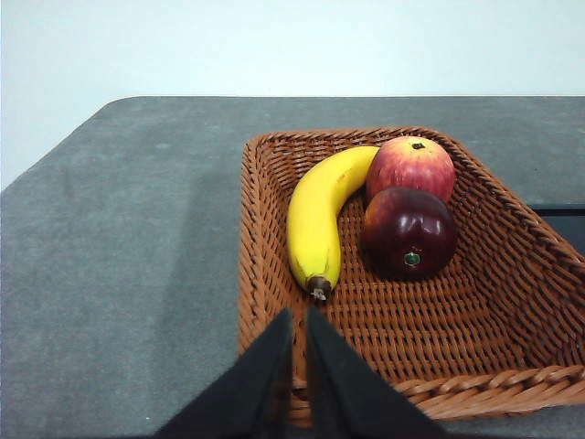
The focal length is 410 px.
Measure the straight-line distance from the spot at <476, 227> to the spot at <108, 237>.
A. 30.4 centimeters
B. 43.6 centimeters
A. 30.4 centimeters
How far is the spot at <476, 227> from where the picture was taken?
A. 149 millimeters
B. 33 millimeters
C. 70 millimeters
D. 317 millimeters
D. 317 millimeters
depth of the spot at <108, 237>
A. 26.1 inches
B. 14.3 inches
B. 14.3 inches
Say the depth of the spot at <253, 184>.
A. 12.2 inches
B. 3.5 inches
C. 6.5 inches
A. 12.2 inches
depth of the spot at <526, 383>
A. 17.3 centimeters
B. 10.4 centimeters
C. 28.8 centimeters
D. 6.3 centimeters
A. 17.3 centimeters
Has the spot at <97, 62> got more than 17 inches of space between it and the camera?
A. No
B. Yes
B. Yes
